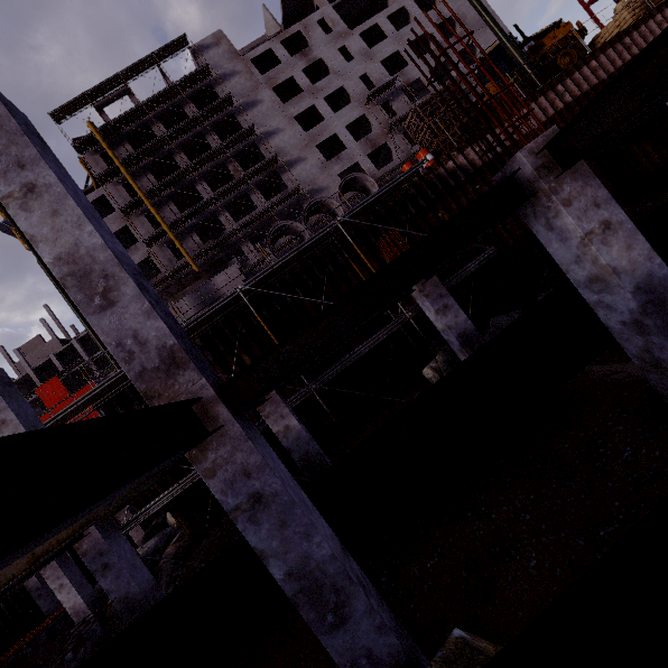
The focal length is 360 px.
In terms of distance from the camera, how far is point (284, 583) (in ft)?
11.6

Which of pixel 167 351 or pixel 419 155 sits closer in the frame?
pixel 167 351

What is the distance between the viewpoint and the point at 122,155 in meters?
38.0

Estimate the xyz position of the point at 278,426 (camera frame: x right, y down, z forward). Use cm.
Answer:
(-134, 224, 855)

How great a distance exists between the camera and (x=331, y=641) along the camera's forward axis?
3.50 m

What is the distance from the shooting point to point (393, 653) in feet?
11.6

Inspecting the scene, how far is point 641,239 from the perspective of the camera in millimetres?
4251

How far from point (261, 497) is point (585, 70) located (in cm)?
2085

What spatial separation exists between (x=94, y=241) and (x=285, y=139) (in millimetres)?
41056

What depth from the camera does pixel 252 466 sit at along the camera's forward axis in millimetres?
3644

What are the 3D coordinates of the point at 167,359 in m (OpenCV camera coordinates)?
(-1.72, 0.27, 3.71)

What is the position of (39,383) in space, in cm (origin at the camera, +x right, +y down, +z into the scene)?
(-4707, 811, 5736)

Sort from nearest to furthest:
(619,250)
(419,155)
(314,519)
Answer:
(314,519) → (619,250) → (419,155)

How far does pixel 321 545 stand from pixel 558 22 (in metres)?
26.6

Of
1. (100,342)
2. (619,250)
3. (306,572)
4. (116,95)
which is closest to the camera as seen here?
(306,572)

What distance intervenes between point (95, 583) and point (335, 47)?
52.3 meters

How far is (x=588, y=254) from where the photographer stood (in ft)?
14.1

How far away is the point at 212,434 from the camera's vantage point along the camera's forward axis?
350cm

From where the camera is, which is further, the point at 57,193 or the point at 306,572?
the point at 57,193

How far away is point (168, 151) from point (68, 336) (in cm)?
4630

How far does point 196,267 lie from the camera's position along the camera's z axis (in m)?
34.7

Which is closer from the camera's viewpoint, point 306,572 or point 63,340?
point 306,572

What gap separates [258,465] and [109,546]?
702cm
